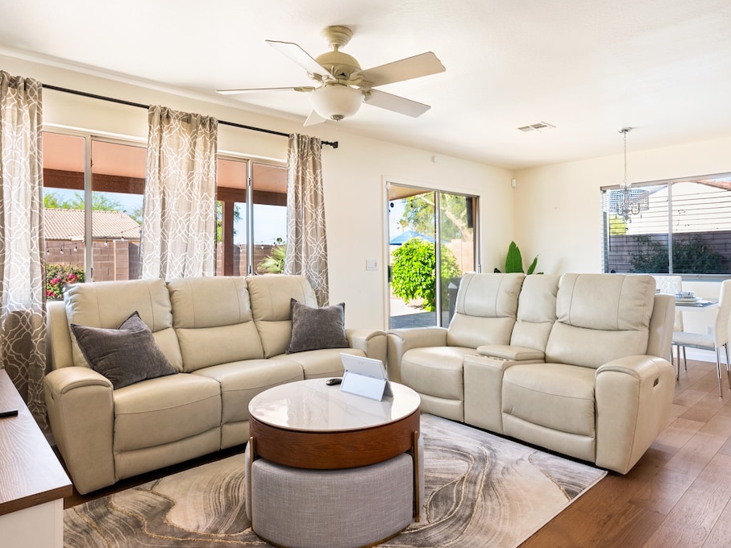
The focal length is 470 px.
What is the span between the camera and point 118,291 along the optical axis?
10.1ft

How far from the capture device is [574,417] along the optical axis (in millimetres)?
2627

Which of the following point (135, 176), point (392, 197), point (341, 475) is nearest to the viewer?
point (341, 475)

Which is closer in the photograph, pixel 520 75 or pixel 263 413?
pixel 263 413

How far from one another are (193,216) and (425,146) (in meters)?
2.87

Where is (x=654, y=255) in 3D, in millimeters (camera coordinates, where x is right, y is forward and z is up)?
(3565, 5759, 233)

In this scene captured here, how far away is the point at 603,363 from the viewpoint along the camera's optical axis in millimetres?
2944

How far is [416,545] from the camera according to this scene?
1.93 meters

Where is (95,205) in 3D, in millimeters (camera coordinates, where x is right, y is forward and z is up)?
(-1934, 3466, 494)

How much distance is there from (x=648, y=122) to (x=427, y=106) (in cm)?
287

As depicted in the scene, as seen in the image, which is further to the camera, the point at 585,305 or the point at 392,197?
the point at 392,197

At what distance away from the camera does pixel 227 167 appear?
414cm

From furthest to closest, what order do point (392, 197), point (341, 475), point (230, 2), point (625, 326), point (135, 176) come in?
point (392, 197), point (135, 176), point (625, 326), point (230, 2), point (341, 475)

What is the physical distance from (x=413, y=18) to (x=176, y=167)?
2.08m

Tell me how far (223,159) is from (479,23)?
2393 mm

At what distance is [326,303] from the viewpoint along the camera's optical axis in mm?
4516

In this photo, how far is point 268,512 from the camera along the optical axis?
196cm

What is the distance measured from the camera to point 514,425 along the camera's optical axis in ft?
9.66

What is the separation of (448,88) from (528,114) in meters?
1.05

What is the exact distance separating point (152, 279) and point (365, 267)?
222 cm

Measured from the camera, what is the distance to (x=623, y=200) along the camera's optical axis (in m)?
5.05

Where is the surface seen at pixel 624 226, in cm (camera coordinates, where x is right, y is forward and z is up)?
(333, 600, 62)

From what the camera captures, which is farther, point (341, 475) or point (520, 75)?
point (520, 75)
